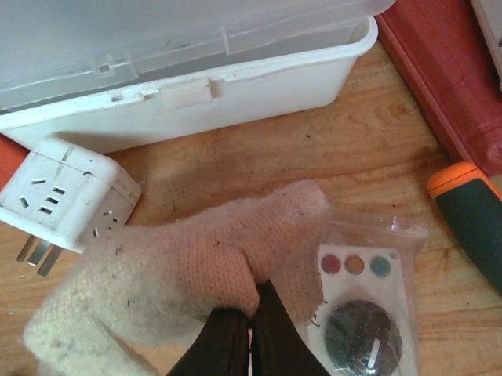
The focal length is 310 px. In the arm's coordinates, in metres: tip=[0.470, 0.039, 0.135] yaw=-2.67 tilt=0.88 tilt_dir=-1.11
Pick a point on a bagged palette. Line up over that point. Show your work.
Bagged palette: at (365, 305)
Going straight down, the gripper lands at: (251, 291)
Gap right in the picture ≈ 0.060 m
Gap up in the picture ≈ -0.001 m
Picture right, in the arm's axes = (cos(yaw), sin(yaw)) = (cos(-2.67), sin(-2.67)) = (-0.891, -0.454)
Picture up, in the arm's axes = (-sin(yaw), cos(yaw)) = (0.454, -0.891)
Move = gap right × picture right + gap up × picture up = 0.060 × (-0.891, -0.454) + (-0.001) × (0.454, -0.891) = (-0.054, -0.026) m
Goal = tip + move = (0.470, 0.039) + (-0.054, -0.026) = (0.416, 0.013) m
Distance to move = √((-0.054)² + (-0.026)²) = 0.060 m
Already lined up (within 0.02 m)? 0.060 ≥ 0.02, so no
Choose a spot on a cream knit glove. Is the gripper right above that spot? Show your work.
Cream knit glove: at (180, 274)
Going straight down, the gripper lands at: (251, 291)
Gap right in the picture ≈ -0.018 m
Gap up in the picture ≈ 0.002 m
Picture right, in the arm's axes = (cos(yaw), sin(yaw)) = (cos(-2.67), sin(-2.67)) = (-0.891, -0.454)
Picture up, in the arm's axes = (-sin(yaw), cos(yaw)) = (0.454, -0.891)
Move = gap right × picture right + gap up × picture up = -0.018 × (-0.891, -0.454) + 0.002 × (0.454, -0.891) = (0.017, 0.006) m
Goal = tip + move = (0.470, 0.039) + (0.017, 0.006) = (0.487, 0.045) m
Distance to move = √(0.017² + 0.006²) = 0.018 m
Lined up (within 0.02 m)? 0.018 < 0.02, so yes
